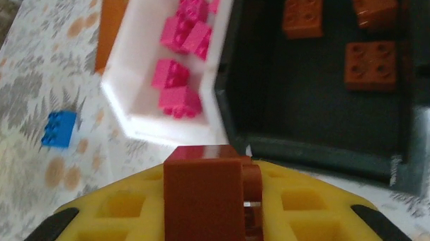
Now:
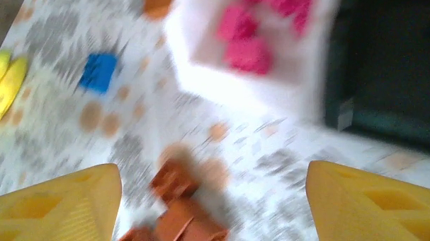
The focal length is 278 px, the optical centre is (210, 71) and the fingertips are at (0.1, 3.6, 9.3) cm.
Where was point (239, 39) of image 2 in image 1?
[170, 89]
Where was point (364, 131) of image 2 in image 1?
[263, 157]
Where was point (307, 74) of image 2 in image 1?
[209, 117]
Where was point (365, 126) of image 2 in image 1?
[263, 155]
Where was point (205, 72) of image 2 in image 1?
[141, 123]
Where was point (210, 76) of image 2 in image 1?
[146, 125]
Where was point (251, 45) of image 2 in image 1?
[179, 93]
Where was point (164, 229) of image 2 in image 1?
out of view
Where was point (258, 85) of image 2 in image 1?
[188, 127]
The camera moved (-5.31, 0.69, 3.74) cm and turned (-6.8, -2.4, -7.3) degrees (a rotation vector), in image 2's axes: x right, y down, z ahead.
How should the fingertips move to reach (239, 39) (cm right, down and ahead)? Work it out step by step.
Match in image 1: (170, 89)
Lens distortion: small
Without the rotation = (170, 89) rotated by (6.8, 2.4, 7.3) degrees = (182, 52)
Shift in x = 182 - 239 = -57 px
Pixels from centre = 182 - 210 = -28 px
Depth = (focal length * move right - pixels from centre * move ahead) / shift = (278 * (-5.31) - (-28) * 3.74) / (-57) = (-1476.18 - (-104.72)) / (-57) = -1371.46 / (-57) = 24.1 cm
Right of the camera = (x - centre x) * depth / focal length = (239 - 210) * 24.1 / 278 = 2.5 cm
Down from the camera = (y - centre y) * depth / focal length = (39 - 71) * 24.1 / 278 = -2.8 cm
From the fingertips = (right, down, depth) - fingertips = (2.5, -2.8, 24.1) - (0.1, 3.6, 9.3) = (2.4, -6.4, 14.8) cm
Would the fingertips close on that exact spot? no
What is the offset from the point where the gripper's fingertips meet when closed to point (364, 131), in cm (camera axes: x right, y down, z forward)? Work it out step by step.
Match in image 1: (263, 157)
Lens distortion: small
Without the rotation = (263, 157) rotated by (6.8, 2.4, 7.3) degrees = (264, 129)
Shift in x = 264 - 364 = -100 px
Pixels from centre = 264 - 210 = 54 px
Depth = (focal length * move right - pixels from centre * move ahead) / shift = (278 * (-5.31) - 54 * 3.74) / (-100) = (-1476.18 - 201.96) / (-100) = -1678.14 / (-100) = 16.8 cm
Right of the camera = (x - centre x) * depth / focal length = (364 - 210) * 16.8 / 278 = 9.3 cm
Down from the camera = (y - centre y) * depth / focal length = (131 - 71) * 16.8 / 278 = 3.6 cm
From the fingertips = (right, down, depth) - fingertips = (9.3, 3.6, 16.8) - (0.1, 3.6, 9.3) = (9.2, 0.0, 7.5) cm
Would the fingertips close on that exact spot? no
